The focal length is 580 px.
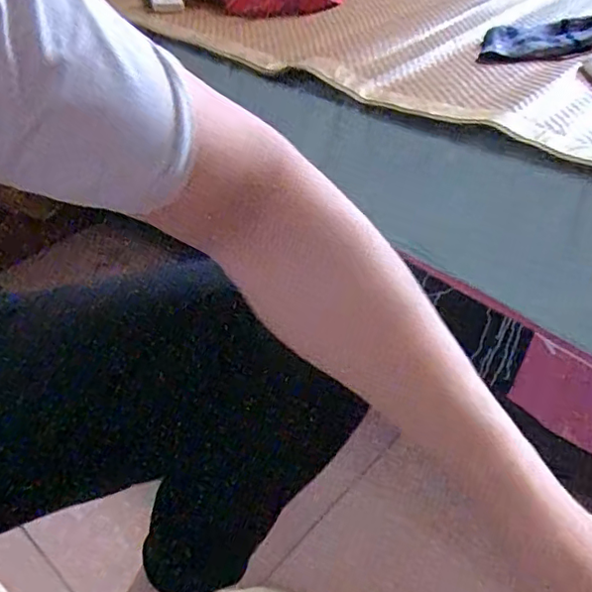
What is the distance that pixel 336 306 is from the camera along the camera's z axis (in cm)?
34.3

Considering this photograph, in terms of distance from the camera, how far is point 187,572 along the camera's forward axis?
53.6 cm

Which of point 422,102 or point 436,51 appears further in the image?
point 436,51

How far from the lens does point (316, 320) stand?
0.349 meters

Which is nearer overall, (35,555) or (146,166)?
(146,166)

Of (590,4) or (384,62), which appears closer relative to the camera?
(384,62)

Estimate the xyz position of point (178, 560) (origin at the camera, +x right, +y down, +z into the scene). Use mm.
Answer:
(-103, 235, 530)

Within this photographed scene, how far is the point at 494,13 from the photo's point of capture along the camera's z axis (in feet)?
3.187

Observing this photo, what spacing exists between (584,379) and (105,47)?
556mm

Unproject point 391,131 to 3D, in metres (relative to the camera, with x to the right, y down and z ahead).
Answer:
(0.122, -0.210, 0.734)

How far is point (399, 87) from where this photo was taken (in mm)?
780

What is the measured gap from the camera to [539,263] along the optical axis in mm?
619

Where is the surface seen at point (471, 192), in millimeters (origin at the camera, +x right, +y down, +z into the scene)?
(204, -120, 665)

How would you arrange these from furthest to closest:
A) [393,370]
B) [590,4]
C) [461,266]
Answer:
[590,4] → [461,266] → [393,370]

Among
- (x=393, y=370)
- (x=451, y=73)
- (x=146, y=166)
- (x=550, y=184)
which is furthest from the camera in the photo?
(x=451, y=73)

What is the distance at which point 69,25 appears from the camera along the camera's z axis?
0.233 m

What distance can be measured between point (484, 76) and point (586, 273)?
13.40 inches

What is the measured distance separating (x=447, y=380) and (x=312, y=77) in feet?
1.894

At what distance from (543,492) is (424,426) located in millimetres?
70

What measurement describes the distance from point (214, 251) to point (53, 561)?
1.876 feet

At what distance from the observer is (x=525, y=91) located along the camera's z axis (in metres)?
0.738

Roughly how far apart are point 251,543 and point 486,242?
0.401m

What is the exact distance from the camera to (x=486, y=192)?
65.2 centimetres
